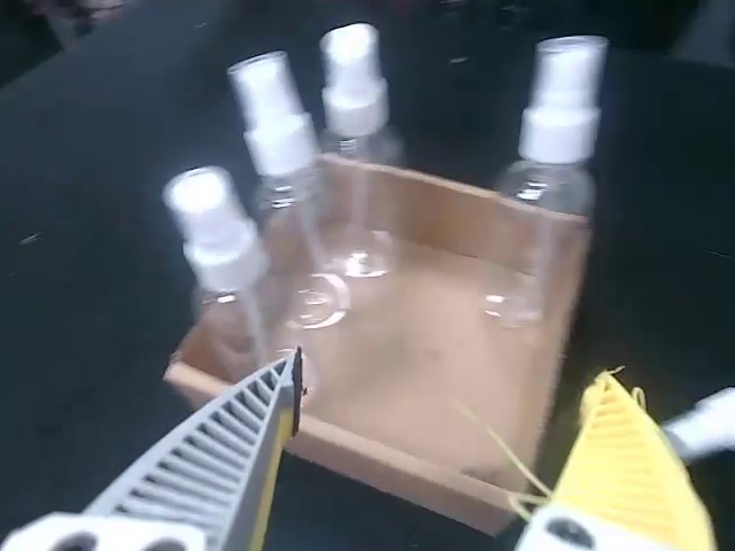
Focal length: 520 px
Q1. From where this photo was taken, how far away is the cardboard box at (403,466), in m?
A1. Maybe 0.220 m.

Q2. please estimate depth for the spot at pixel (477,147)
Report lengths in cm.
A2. Somewhere near 41.1 cm.

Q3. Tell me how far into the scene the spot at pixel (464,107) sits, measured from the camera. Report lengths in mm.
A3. It's about 441 mm away.

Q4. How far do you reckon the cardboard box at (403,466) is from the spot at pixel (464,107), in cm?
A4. Somewhere around 31.9 cm.

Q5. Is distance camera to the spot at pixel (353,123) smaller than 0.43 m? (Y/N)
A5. Y

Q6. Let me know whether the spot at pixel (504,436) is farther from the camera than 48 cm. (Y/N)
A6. N

